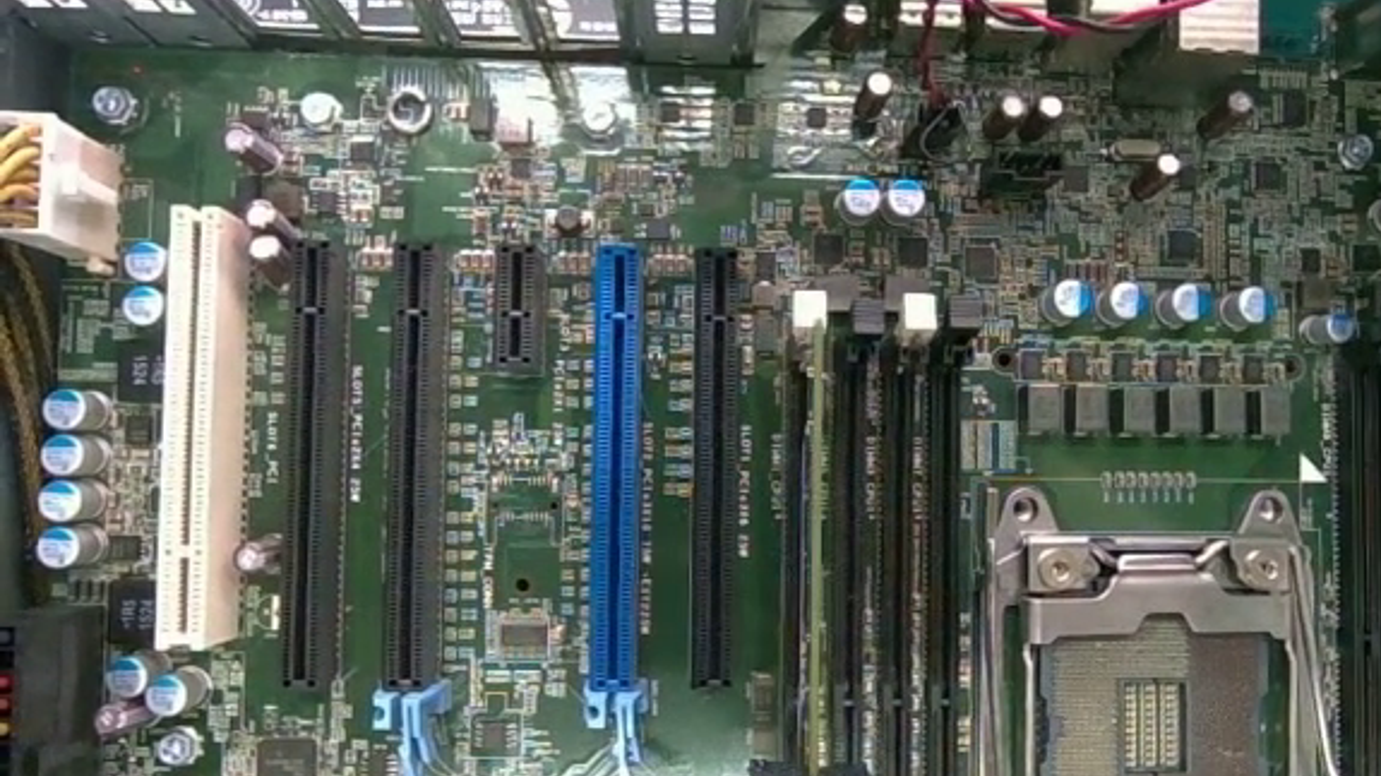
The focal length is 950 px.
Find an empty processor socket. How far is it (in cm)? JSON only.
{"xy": [1163, 697], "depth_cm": 20.5}
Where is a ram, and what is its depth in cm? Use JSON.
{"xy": [812, 551], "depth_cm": 20.1}
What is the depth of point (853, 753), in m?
0.20
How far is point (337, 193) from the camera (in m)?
0.20
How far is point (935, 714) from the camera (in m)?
0.20
